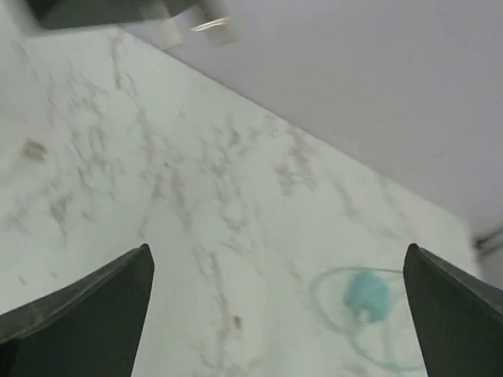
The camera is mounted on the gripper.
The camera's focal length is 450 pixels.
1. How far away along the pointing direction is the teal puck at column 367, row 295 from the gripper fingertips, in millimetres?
162 mm
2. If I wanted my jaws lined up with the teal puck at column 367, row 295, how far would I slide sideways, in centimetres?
9.9 cm to the right
